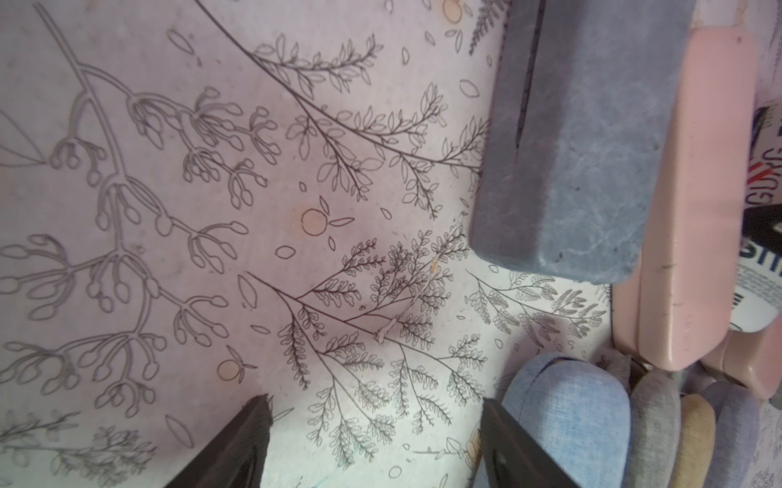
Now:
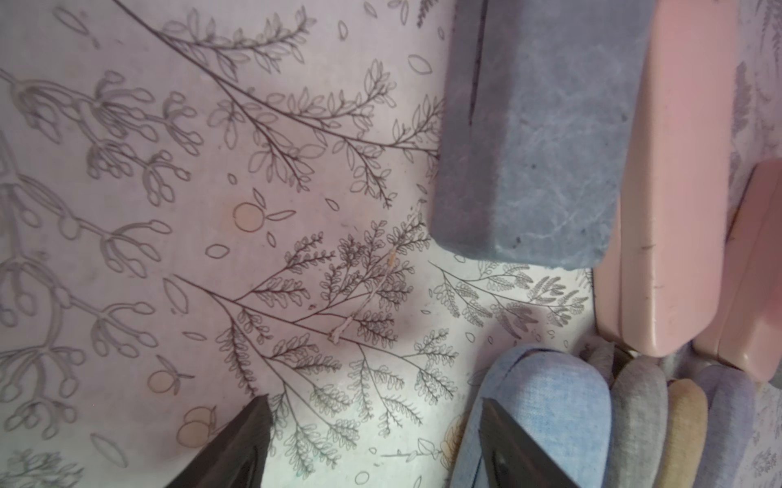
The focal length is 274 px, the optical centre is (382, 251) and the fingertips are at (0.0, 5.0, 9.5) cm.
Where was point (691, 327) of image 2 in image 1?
[704, 344]
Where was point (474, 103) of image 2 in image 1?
[522, 128]
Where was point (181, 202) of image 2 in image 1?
[258, 206]
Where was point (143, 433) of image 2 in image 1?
[210, 417]
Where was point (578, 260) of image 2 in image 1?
[610, 276]
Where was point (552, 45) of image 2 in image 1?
[599, 81]
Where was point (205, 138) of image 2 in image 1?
[282, 149]
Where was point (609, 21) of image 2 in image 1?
[649, 60]
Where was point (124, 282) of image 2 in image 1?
[205, 276]
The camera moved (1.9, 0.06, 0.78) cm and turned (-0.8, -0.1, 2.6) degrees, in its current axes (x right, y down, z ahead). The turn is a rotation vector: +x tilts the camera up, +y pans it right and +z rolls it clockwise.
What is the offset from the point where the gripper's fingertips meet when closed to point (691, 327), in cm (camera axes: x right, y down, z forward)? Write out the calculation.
Match in image 1: (704, 344)
Lens distortion: small
Without the rotation = (704, 344) rotated by (0.8, 0.1, -2.6) degrees = (708, 325)
Shift in x = 708 - 691 = 17 px
Pixels from centre = 708 - 382 = 326 px
Depth = (focal length · move right - pixels from centre · move ahead) / shift = (274 · 1.9 - 326 · 0.78) / 17 = (520.6 - 254.28) / 17 = 266.32 / 17 = 15.7 cm
Right of the camera ≈ 17.8 cm
Down from the camera ≈ 4.1 cm
Offset = (right, down, depth) - fingertips = (17.8, 4.1, 15.7) - (0.0, 5.0, 9.5) = (17.8, -0.9, 6.2) cm
Would the fingertips close on that exact spot? no
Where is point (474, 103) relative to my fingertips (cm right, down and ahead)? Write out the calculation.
Match in image 1: (522, 128)
Lens distortion: small
Without the rotation = (522, 128) rotated by (0.8, 0.1, -2.6) degrees = (518, 117)
Shift in x = 518 - 474 = 44 px
Pixels from centre = 518 - 382 = 136 px
Depth = (focal length · move right - pixels from centre · move ahead) / shift = (274 · 1.9 - 136 · 0.78) / 44 = (520.6 - 106.08) / 44 = 414.52 / 44 = 9.4 cm
Right of the camera ≈ 3.2 cm
Down from the camera ≈ -4.8 cm
Offset = (right, down, depth) - fingertips = (3.2, -4.8, 9.4) - (0.0, 5.0, 9.5) = (3.2, -9.8, -0.1) cm
Would the fingertips close on that exact spot? no
